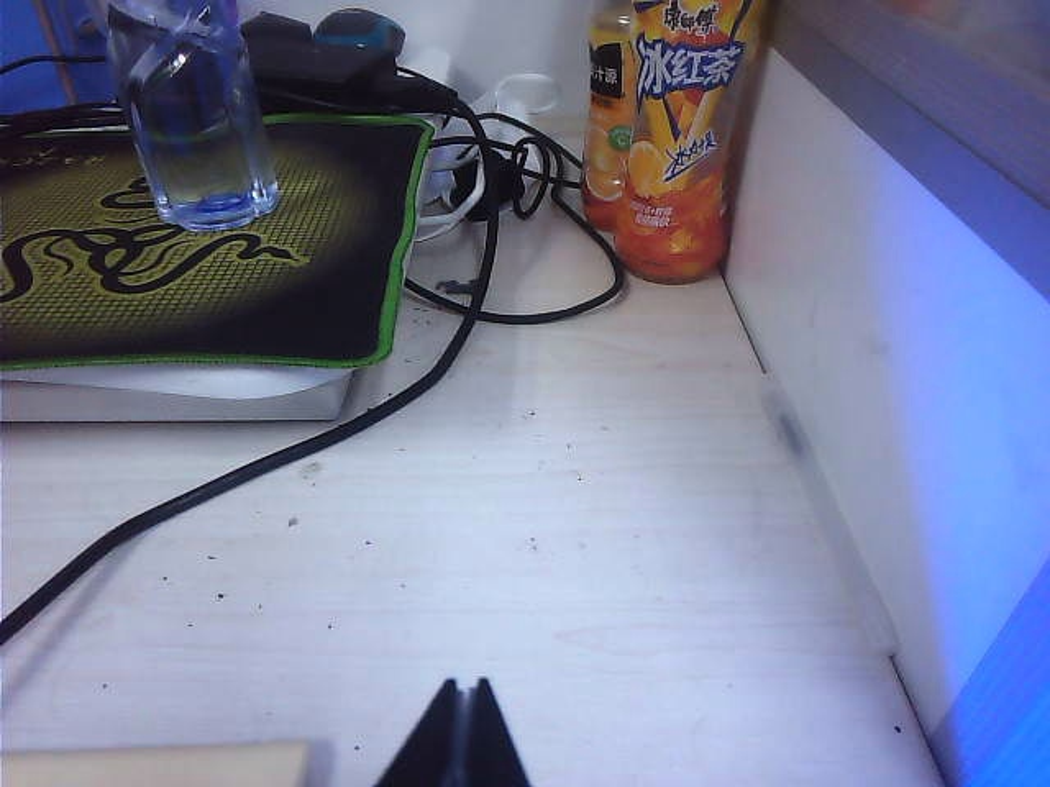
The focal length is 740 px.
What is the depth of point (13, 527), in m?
0.291
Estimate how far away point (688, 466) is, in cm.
31.9
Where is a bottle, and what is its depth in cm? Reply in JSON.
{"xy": [176, 50], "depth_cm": 30.5}
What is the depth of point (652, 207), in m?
0.422
